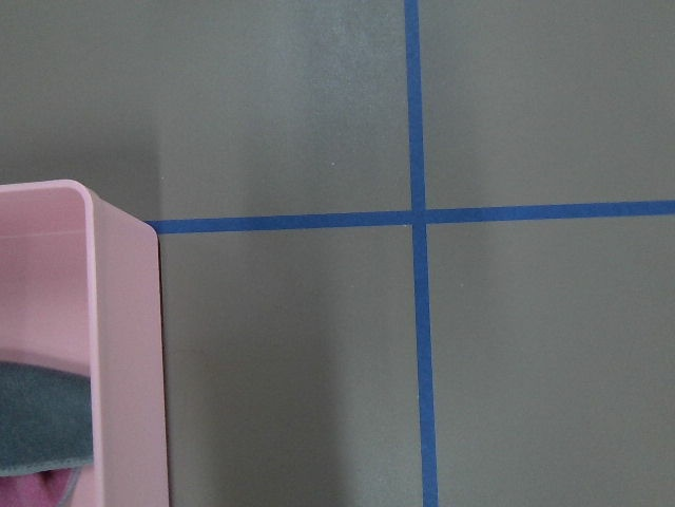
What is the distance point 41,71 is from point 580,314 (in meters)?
0.435

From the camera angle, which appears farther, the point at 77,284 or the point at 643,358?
the point at 77,284

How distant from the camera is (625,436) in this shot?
0.330 m

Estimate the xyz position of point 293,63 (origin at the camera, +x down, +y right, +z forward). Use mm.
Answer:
(-139, -33, 360)

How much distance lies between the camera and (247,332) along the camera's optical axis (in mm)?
348

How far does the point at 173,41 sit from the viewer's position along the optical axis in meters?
0.367

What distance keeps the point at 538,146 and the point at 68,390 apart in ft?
1.221

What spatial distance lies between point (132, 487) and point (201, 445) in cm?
6.9

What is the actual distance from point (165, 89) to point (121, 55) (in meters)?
0.044

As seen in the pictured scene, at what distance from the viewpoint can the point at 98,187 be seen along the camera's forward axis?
36.2 cm

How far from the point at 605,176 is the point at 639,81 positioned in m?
0.073

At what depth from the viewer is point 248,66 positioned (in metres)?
0.362

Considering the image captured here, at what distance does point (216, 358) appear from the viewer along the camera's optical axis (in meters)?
0.348

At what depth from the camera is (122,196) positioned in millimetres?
360

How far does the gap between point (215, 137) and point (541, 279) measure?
25.5 centimetres

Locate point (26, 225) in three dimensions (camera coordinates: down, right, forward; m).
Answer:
(-0.018, -0.214, 0.335)

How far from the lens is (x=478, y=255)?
34.3 centimetres

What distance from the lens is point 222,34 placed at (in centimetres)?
36.5

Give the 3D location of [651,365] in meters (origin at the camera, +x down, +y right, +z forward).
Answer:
(0.078, 0.213, 0.332)

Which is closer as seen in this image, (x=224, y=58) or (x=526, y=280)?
(x=526, y=280)
